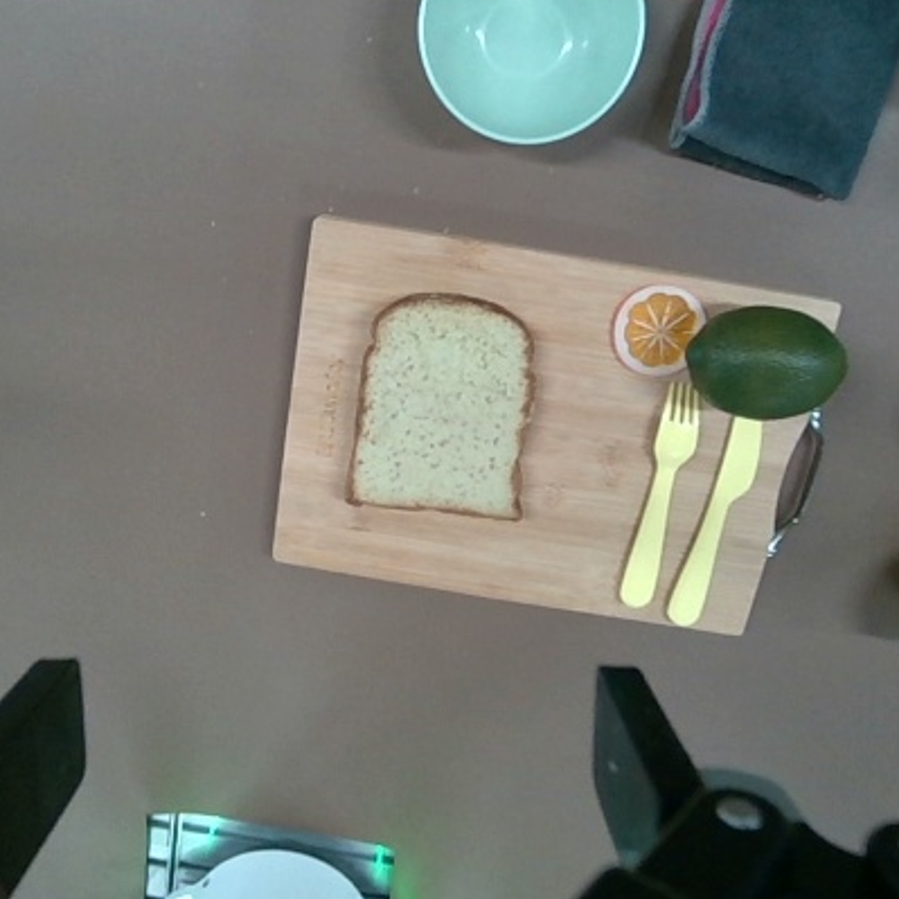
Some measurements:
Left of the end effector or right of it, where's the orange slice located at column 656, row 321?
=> right
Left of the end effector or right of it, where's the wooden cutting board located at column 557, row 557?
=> right
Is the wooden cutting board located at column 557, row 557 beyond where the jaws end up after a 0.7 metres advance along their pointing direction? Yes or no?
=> no
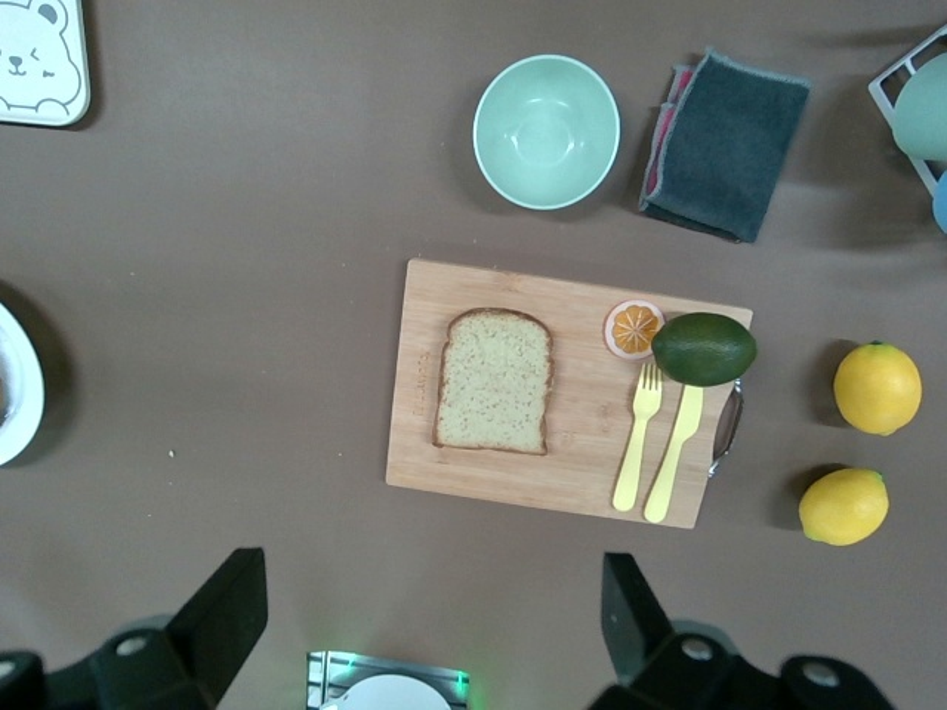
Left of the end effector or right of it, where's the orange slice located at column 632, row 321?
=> right
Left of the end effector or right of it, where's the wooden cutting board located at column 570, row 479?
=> right
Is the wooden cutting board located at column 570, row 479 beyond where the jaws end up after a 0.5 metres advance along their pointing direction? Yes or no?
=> no
